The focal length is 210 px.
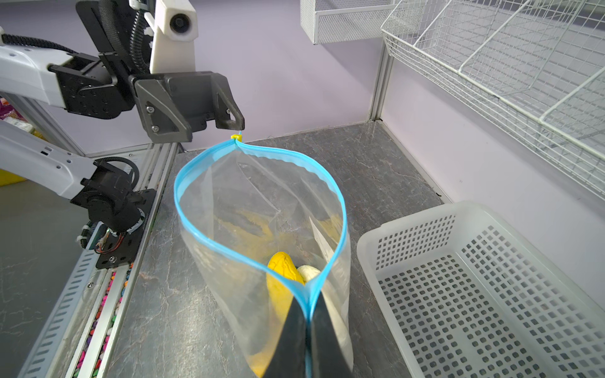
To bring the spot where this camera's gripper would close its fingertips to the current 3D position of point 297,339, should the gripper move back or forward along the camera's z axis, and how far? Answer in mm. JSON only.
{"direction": "back", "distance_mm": 29}

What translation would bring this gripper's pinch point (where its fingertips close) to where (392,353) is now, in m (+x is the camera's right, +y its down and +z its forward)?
(0.137, 0.203, 0.241)

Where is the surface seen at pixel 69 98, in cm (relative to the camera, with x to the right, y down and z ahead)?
(-30.4, -10.0, 27.3)

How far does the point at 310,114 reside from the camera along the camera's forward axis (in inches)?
30.60

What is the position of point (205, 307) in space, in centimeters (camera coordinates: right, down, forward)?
(-18.2, 21.5, 38.7)

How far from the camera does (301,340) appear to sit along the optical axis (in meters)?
0.07

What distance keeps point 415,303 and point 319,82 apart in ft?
2.06

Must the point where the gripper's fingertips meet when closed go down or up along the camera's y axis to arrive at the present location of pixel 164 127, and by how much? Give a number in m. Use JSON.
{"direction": "up", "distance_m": 0.109}

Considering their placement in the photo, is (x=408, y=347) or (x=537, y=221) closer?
(x=408, y=347)

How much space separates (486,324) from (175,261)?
58.2cm

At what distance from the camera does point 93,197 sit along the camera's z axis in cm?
40.3

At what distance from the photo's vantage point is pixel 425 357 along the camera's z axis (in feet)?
1.07

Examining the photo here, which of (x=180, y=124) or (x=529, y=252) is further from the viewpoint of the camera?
(x=529, y=252)

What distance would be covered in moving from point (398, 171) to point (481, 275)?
0.953ft

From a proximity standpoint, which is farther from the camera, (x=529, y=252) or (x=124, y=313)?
(x=124, y=313)

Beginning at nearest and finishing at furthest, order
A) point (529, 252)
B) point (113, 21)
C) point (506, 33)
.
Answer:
point (113, 21) < point (529, 252) < point (506, 33)

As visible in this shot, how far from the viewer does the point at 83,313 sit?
0.39 metres

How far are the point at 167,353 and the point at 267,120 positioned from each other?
62.5cm

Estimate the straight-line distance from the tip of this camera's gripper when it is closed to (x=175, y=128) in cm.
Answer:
23.6

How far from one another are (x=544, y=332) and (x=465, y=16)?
52.8 cm

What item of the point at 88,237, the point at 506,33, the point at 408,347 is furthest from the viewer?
the point at 88,237

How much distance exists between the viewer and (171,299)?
399 millimetres

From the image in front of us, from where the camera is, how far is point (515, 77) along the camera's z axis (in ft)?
1.18

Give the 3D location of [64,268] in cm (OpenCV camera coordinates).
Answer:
(-50.5, 17.1, 44.4)

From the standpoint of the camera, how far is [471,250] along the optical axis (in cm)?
40.7

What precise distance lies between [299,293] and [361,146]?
0.65 metres

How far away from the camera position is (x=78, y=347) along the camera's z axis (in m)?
0.36
